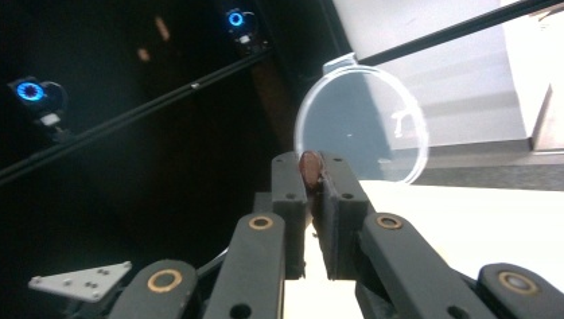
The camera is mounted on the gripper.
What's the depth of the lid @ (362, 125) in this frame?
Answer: Roughly 29.4cm from the viewpoint.
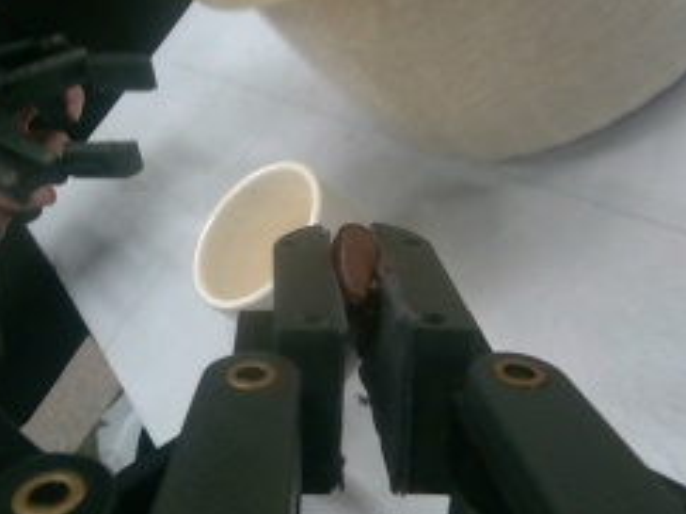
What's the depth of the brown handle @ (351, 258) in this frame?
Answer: Roughly 10.3cm from the viewpoint.
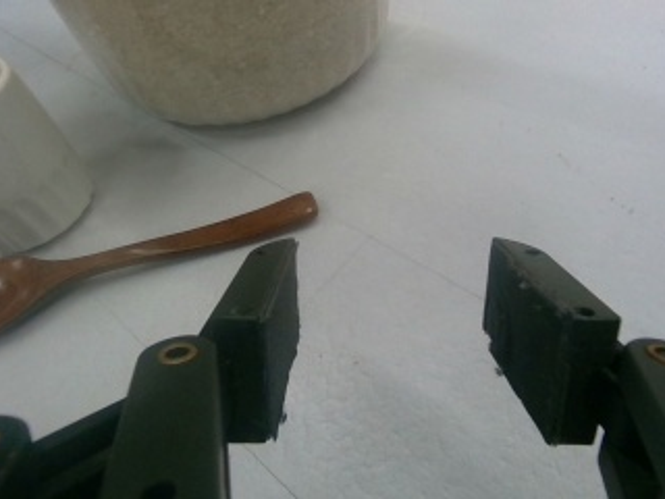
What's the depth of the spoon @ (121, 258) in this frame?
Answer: Roughly 20.0cm from the viewpoint.
